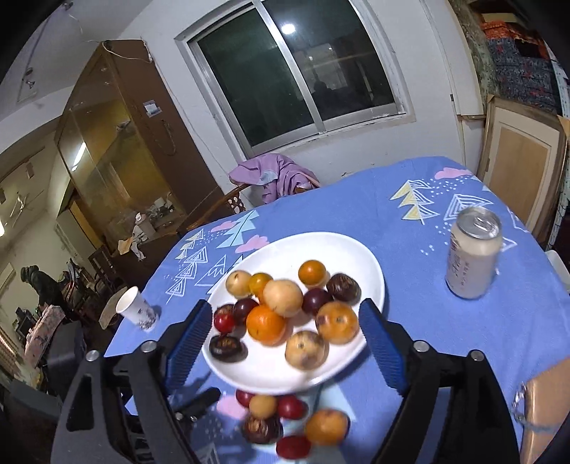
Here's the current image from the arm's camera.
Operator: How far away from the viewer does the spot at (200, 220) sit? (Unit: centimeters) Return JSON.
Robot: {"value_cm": 110.1}
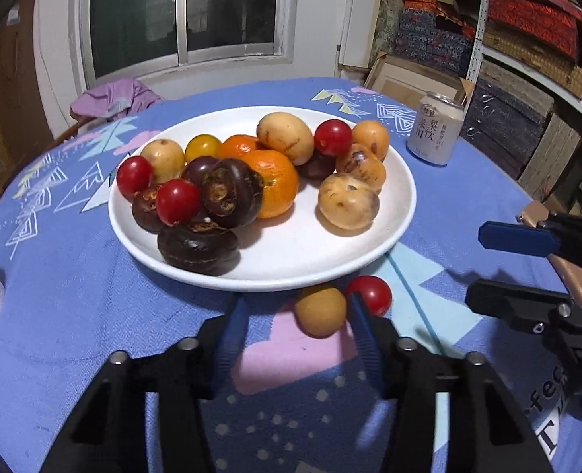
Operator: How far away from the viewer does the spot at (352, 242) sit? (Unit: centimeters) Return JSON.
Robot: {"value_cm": 16.3}
